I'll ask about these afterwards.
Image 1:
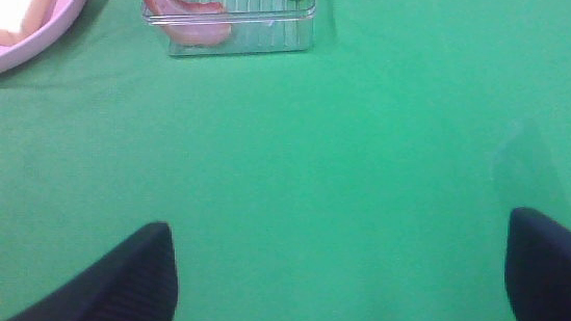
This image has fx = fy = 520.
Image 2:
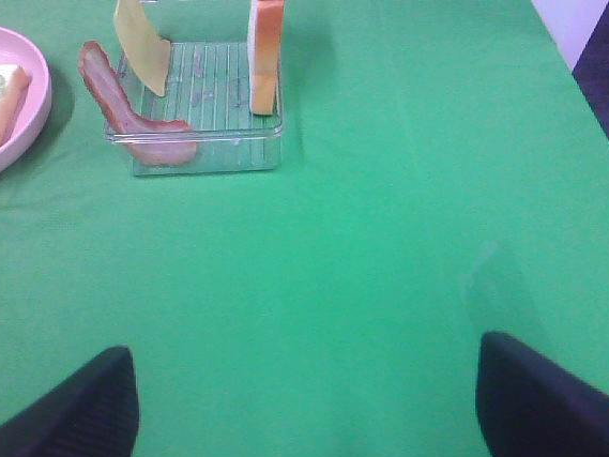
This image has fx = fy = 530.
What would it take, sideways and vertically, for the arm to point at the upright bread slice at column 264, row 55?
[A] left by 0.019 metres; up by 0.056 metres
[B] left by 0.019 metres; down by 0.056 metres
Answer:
[A] left by 0.019 metres; up by 0.056 metres
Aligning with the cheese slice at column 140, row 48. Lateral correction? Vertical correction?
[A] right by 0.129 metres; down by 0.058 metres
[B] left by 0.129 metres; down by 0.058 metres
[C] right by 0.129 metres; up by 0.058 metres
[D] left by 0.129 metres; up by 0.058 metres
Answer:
[D] left by 0.129 metres; up by 0.058 metres
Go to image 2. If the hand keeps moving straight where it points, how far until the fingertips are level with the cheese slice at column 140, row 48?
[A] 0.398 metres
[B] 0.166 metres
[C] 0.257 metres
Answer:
[A] 0.398 metres
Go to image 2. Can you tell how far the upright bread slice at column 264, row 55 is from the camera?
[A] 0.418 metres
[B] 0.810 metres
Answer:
[A] 0.418 metres
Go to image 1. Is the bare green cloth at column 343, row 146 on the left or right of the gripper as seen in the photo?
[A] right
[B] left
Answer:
[A] right
